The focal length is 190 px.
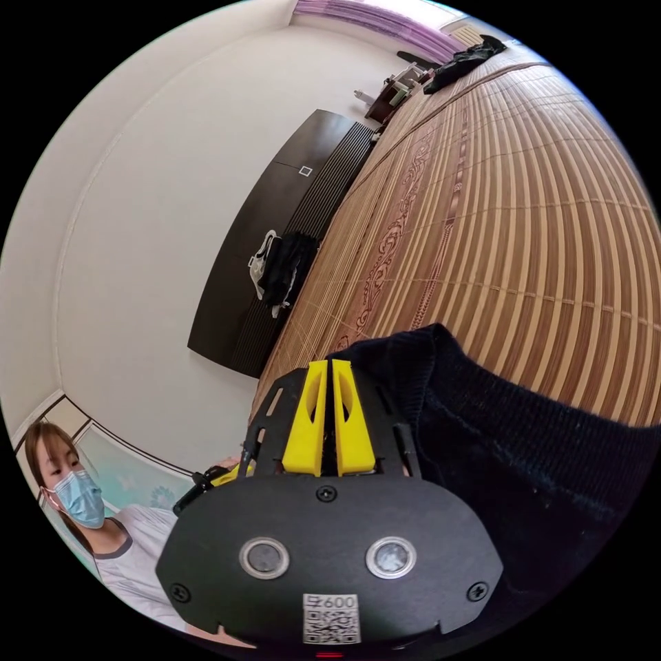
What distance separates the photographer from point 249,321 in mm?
1662

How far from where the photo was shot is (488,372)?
3.93 inches

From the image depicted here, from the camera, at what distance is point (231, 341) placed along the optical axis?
5.547ft

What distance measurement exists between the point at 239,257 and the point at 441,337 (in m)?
1.809

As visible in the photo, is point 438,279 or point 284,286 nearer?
point 438,279

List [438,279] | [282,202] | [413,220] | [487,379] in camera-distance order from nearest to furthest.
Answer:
[487,379], [438,279], [413,220], [282,202]

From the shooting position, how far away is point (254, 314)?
5.411 ft

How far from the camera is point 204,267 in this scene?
151.7 cm

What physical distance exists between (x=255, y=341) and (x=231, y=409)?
0.863 m

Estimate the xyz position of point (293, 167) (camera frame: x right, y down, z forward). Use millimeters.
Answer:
(-344, -1613, 1387)

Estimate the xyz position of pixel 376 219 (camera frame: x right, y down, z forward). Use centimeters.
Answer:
(10.6, -26.9, 38.4)

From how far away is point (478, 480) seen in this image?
7.5 cm

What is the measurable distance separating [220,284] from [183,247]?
576 millimetres

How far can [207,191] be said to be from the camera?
1.326 metres

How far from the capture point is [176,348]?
1638 mm

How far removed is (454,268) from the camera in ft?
0.517

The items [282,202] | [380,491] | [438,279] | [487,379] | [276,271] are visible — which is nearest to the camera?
[380,491]

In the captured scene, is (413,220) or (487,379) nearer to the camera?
(487,379)

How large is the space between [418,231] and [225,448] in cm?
275.4

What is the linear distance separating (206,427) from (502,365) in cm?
262.3

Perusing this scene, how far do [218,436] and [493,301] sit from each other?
2657 mm

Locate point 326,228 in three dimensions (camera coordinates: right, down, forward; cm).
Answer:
(-2.9, -96.5, 154.7)

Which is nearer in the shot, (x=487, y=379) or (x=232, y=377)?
(x=487, y=379)
